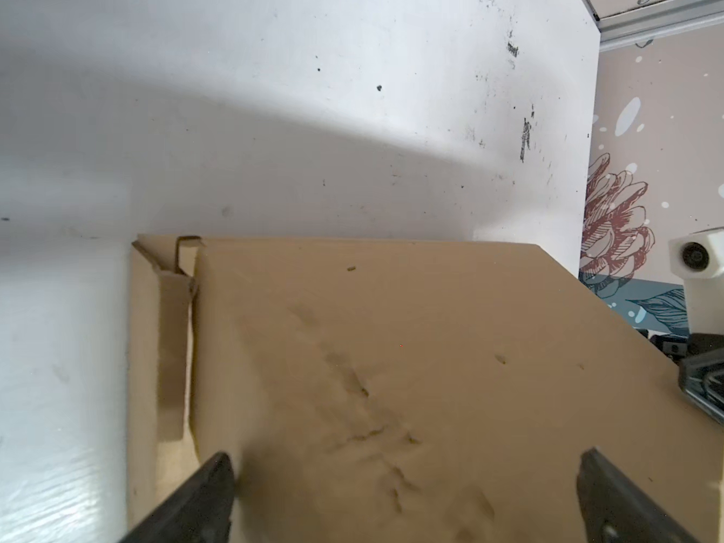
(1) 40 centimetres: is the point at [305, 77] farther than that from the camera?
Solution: no
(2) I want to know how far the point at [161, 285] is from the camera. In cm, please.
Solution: 13.4
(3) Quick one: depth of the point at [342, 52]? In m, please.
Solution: 0.220
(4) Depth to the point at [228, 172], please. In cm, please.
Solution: 18.4
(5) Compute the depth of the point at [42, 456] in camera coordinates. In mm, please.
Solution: 153
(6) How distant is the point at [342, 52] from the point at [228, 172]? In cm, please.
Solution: 10.1
